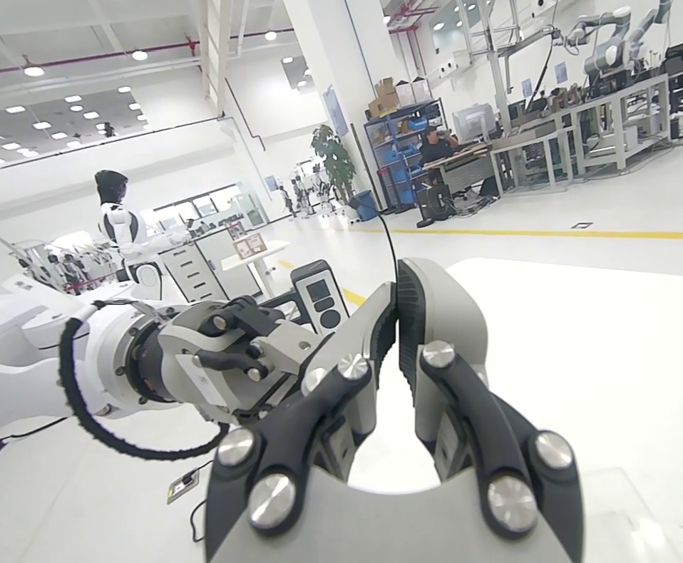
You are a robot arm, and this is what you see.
(1) I'm trying to tell which is farther from the camera, the point at [668, 384] or the point at [487, 152].
Solution: the point at [487, 152]
(2) Tell me the distance from the camera to the point at [539, 13].
Solution: 3.46 m
(3) what depth is the point at [590, 145] at
Solution: 3.15 m
(4) Find the distance between the point at [516, 14] and the camera.
Solution: 3.45 m
(5) i need the depth for the point at [244, 276]
Solution: 3.63 m
(6) Say the depth of the point at [184, 281].
Solution: 3.57 m
(7) The point at [516, 14] from the point at [590, 145], distance?
Solution: 1.83 m
